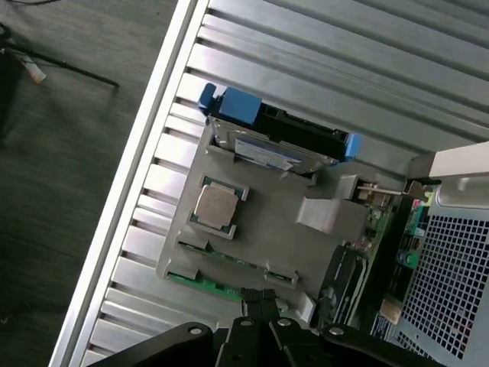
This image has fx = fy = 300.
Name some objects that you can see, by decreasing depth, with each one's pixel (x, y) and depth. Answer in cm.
- green RAM stick: [205, 284], 34.1 cm
- green RAM stick: [209, 251], 34.0 cm

